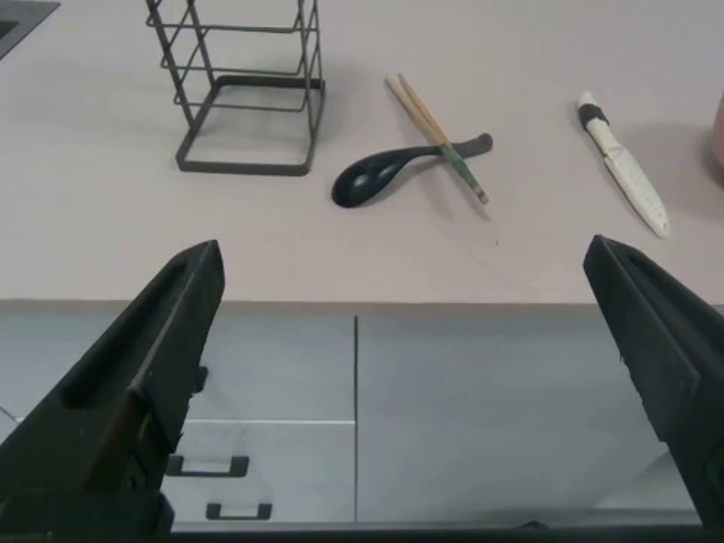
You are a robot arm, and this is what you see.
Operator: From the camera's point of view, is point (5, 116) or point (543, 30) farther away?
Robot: Point (543, 30)
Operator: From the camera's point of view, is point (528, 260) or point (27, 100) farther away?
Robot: Point (27, 100)
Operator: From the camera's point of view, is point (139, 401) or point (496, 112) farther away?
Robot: Point (496, 112)
